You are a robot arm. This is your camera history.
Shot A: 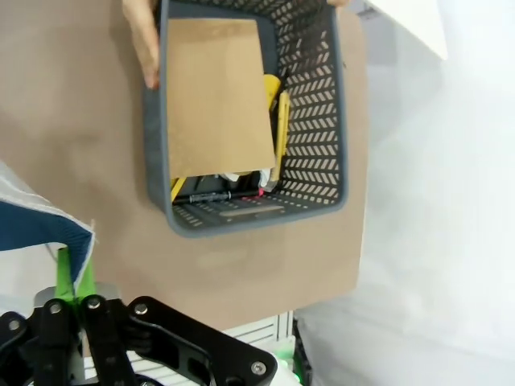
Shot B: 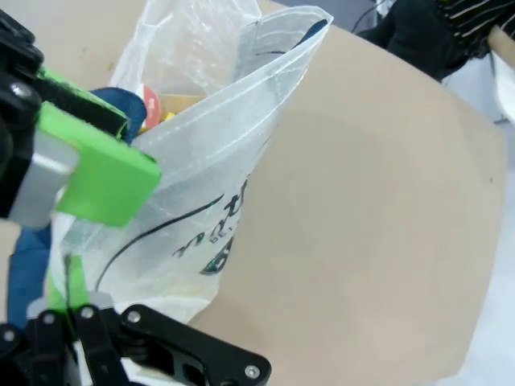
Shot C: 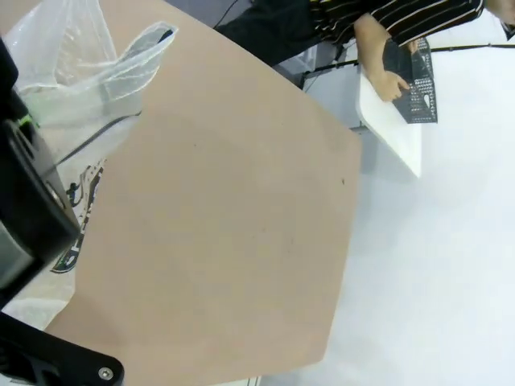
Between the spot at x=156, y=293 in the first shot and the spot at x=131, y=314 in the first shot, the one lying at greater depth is the spot at x=156, y=293 in the first shot.
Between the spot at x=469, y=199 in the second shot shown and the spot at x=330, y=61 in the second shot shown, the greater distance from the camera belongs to the spot at x=330, y=61 in the second shot shown.
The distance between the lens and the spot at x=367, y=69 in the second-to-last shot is 372 mm.
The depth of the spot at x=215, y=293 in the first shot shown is 398 mm.
